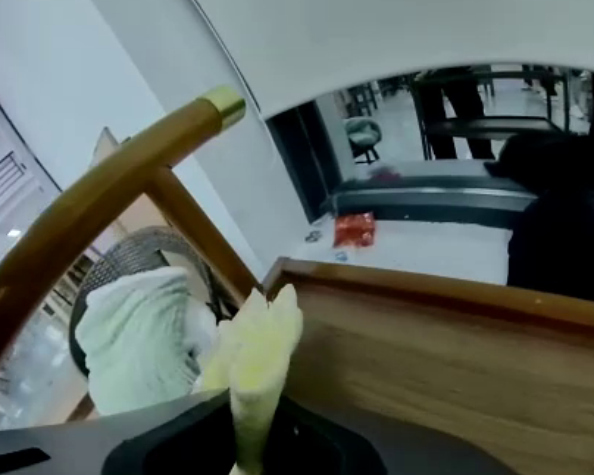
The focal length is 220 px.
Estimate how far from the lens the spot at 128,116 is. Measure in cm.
Roughly 42.2 centimetres.
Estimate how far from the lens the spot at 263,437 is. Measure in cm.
Roughly 7.3 centimetres.
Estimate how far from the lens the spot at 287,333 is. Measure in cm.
Roughly 9.8 centimetres.
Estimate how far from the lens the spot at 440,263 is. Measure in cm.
Roughly 46.7 centimetres.
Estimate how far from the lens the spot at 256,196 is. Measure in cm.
Roughly 55.6 centimetres.
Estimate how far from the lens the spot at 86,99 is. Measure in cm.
Roughly 44.2 centimetres.
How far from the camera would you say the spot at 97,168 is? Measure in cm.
Roughly 7.9 centimetres.
